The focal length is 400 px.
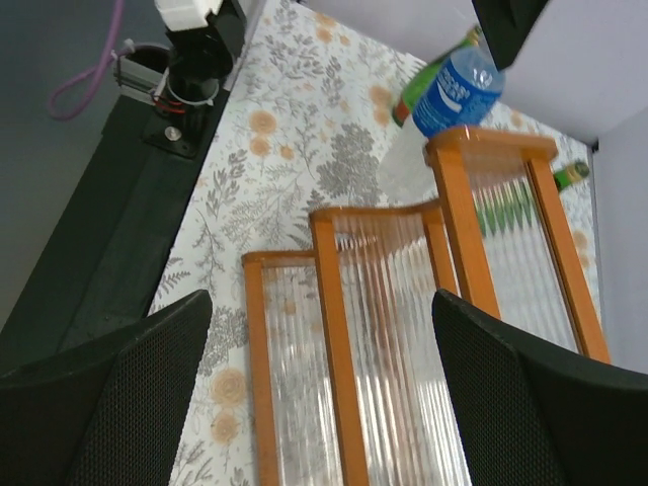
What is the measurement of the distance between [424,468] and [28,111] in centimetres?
64.3

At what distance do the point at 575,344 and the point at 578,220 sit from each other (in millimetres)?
594

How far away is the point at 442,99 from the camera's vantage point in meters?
0.372

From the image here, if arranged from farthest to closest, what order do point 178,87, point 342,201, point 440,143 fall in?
point 342,201 → point 178,87 → point 440,143

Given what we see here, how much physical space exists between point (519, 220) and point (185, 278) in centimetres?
35.7

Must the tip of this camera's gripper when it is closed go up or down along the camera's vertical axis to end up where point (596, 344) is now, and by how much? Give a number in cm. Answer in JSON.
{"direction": "down", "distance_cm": 4.5}

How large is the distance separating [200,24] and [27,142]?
24.3cm

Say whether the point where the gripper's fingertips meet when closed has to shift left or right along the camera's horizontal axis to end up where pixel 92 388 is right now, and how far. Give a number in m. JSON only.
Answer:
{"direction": "left", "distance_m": 0.042}

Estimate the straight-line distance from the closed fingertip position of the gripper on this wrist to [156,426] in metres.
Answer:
0.069

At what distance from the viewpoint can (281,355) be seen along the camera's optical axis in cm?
47.5

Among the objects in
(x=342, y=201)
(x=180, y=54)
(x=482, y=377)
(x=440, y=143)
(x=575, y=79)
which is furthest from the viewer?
(x=575, y=79)

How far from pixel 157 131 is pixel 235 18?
16.8 centimetres

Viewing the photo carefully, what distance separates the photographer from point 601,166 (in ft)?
2.708

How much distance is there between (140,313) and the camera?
17.19 inches

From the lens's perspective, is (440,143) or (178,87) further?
(178,87)

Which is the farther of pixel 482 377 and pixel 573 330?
pixel 573 330

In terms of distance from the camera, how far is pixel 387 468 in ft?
1.567

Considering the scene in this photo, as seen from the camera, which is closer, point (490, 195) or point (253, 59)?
point (490, 195)

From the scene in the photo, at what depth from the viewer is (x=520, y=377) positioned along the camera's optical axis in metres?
0.082

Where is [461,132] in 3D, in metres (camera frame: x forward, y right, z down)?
(0.255, 0.088, -0.074)

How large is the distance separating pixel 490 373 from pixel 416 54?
782mm

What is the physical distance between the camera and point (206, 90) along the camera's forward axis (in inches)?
19.93

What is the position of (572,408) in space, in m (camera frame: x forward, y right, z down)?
(0.065, 0.041, 0.027)

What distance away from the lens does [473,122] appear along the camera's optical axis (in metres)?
0.377

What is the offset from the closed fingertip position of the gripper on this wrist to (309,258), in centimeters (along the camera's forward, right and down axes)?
(33.9, -1.7, -0.5)

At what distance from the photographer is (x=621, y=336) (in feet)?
2.217

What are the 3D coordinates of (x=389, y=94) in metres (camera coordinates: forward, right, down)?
(0.674, 0.110, -0.260)
